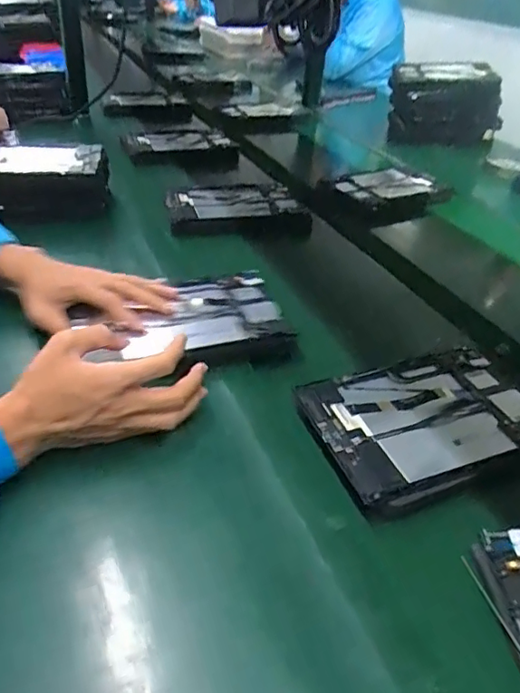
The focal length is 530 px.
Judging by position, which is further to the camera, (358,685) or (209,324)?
(209,324)

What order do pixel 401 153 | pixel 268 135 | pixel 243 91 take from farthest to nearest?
pixel 243 91 → pixel 268 135 → pixel 401 153

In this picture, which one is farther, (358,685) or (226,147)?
(226,147)

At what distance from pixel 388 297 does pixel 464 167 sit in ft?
2.650

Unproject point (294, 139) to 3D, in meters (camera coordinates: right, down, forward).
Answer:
(0.108, -0.640, 1.606)

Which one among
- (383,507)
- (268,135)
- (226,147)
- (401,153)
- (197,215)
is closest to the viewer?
(383,507)

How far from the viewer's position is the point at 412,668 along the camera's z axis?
1.178 ft

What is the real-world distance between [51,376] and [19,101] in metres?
1.238

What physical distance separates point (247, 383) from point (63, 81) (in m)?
1.163

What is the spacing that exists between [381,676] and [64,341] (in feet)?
1.138

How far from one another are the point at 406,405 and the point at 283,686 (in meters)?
0.287

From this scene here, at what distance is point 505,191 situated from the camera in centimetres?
118.3

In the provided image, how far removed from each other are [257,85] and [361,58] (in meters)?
0.411

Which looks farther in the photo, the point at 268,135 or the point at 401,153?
the point at 268,135

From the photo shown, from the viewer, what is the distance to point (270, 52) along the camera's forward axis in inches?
74.41

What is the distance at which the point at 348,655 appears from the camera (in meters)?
0.364

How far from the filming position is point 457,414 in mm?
541

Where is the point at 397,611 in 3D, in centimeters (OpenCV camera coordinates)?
(9.8, 18.7, 39.0)

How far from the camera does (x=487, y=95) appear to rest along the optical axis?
4.096ft

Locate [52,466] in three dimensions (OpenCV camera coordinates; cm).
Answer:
(-17.7, 10.1, 45.9)

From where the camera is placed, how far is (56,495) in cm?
43.4

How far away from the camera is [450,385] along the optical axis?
0.574 meters

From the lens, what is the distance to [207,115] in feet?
5.004
